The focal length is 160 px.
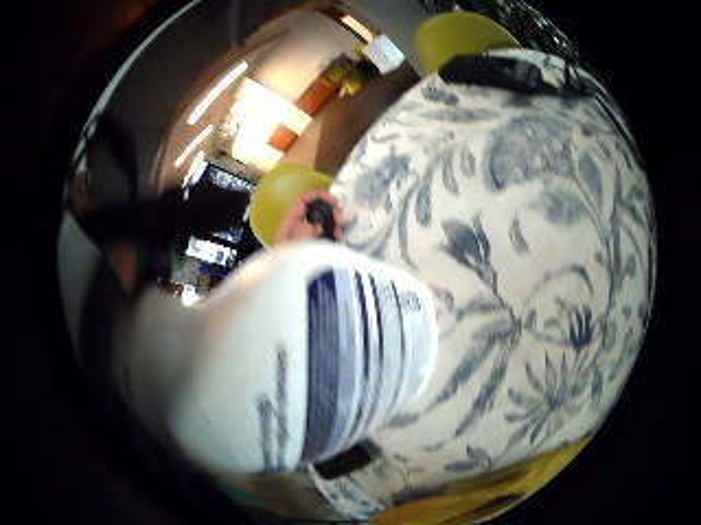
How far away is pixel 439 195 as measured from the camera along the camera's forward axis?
0.09 m

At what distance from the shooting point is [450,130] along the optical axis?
0.09 meters

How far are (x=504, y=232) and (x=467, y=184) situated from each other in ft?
0.12

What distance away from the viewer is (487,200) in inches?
2.85

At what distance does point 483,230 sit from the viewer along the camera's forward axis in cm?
7.2

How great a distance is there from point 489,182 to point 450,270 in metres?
0.06

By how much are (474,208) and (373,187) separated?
3.08 inches

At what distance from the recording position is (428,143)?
0.341 feet

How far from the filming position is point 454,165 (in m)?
0.09

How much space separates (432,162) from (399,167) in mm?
26

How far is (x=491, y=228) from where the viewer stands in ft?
0.23

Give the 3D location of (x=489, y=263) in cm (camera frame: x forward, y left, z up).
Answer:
(6.8, -6.7, -0.5)

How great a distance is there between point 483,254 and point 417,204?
51 mm

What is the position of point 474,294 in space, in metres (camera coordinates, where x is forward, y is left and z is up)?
(0.071, -0.060, -0.021)

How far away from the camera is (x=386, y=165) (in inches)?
4.92

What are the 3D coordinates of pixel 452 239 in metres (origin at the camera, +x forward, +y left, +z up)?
(0.084, -0.054, 0.007)

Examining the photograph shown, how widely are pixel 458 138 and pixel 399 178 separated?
0.05 metres

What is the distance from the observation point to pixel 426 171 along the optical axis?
102mm
